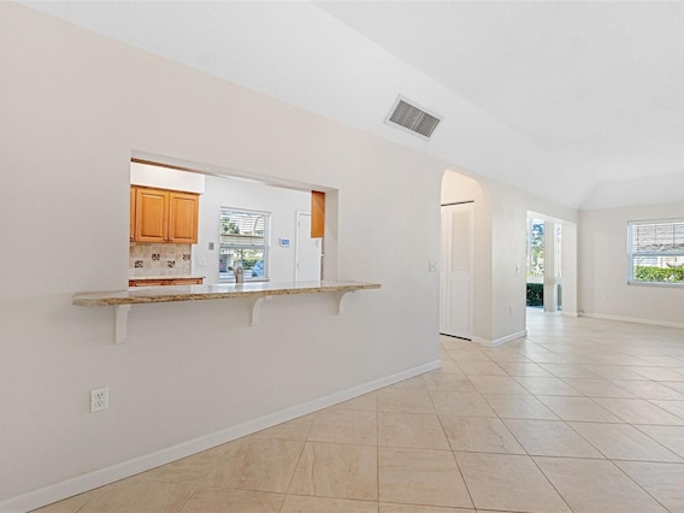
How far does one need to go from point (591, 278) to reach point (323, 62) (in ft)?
25.9

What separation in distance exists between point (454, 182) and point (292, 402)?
415 centimetres

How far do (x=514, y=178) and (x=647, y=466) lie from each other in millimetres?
4186

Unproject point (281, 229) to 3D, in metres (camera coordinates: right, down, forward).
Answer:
(-1.13, -0.51, 6.81)

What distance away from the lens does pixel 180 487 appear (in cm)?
195

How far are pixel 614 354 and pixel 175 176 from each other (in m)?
6.47

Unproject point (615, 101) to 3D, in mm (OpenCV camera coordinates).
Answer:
(2768, -1562, 3611)

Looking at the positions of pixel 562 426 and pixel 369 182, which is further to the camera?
pixel 369 182

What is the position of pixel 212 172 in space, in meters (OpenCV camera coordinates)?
(-0.88, -0.57, 2.49)

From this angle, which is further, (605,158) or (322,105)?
(605,158)

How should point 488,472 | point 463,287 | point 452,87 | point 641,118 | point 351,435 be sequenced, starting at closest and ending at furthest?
point 488,472
point 351,435
point 452,87
point 641,118
point 463,287

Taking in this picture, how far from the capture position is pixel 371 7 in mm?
2306

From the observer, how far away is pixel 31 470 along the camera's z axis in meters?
1.76

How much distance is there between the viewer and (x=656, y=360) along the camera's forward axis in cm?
451

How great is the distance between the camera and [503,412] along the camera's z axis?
293cm

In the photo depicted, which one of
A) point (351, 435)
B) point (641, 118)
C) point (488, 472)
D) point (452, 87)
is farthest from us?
point (641, 118)

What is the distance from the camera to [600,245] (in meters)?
7.72

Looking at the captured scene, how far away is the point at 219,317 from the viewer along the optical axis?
241 cm

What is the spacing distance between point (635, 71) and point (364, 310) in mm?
3078

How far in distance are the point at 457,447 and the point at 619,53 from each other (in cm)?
316

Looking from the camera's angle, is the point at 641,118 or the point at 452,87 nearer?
the point at 452,87

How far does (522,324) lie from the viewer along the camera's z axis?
19.2 feet

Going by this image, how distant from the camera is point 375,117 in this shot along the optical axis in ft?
10.5
